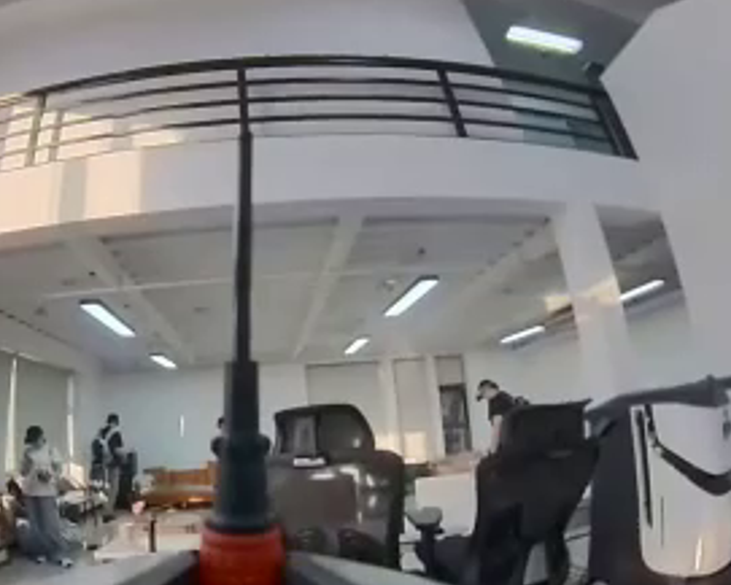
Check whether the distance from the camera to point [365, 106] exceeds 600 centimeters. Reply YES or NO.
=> NO
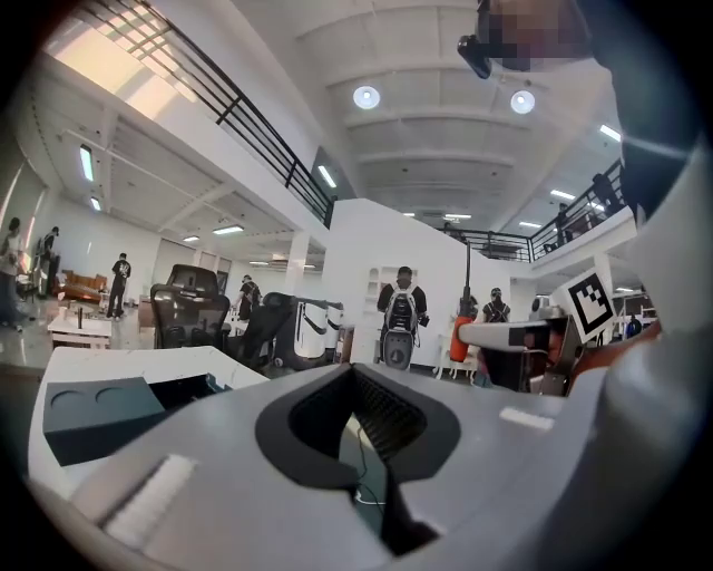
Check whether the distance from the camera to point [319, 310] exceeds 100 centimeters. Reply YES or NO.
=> YES
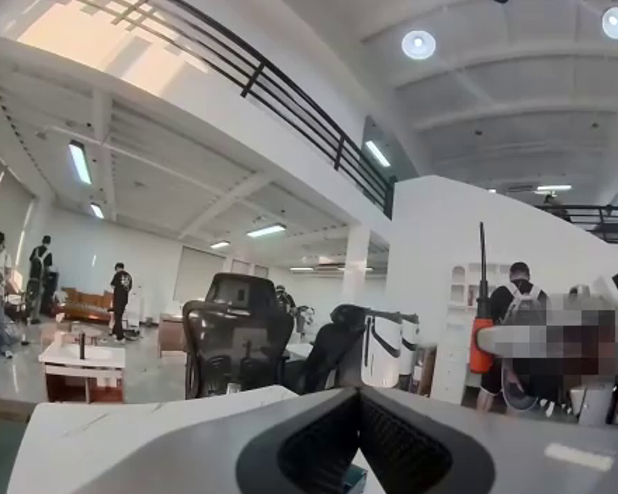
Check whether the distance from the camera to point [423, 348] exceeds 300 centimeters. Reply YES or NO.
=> NO
